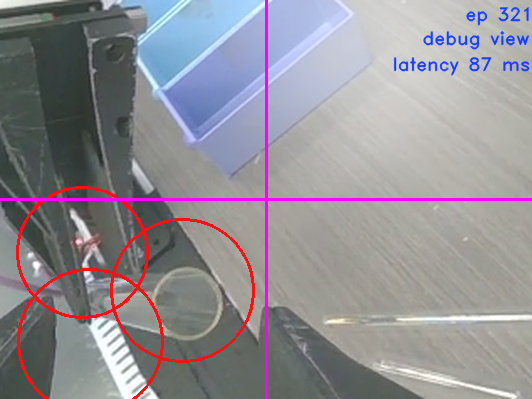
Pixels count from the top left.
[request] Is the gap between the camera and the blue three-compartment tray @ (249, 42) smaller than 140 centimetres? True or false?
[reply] true
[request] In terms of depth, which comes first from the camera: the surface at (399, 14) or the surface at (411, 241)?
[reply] the surface at (411, 241)
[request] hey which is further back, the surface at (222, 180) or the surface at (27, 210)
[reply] the surface at (222, 180)
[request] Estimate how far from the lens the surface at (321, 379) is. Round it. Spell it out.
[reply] nine centimetres
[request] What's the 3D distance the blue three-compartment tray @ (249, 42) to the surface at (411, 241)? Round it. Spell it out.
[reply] twenty-three centimetres
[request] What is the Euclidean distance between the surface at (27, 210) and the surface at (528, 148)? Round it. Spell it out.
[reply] thirty-eight centimetres
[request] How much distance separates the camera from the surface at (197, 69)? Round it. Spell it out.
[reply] sixty centimetres
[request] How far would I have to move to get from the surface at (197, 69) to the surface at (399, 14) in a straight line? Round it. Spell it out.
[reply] nineteen centimetres
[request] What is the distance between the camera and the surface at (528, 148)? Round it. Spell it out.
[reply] fifty-two centimetres
